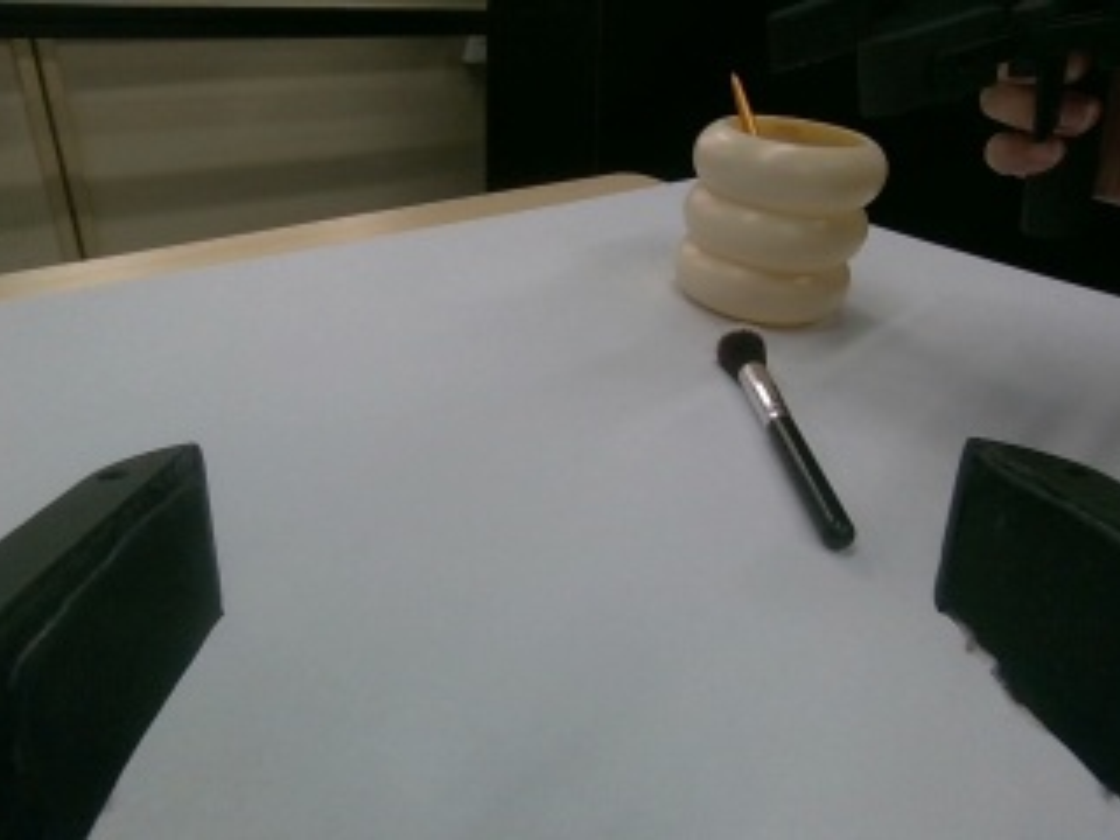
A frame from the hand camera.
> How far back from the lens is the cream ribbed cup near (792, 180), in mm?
385
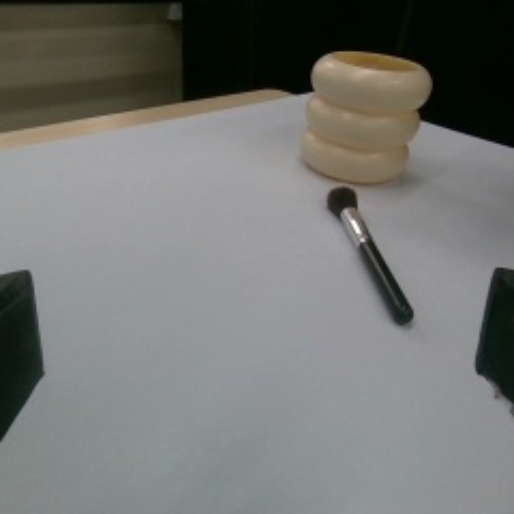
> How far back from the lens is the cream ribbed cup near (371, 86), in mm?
374
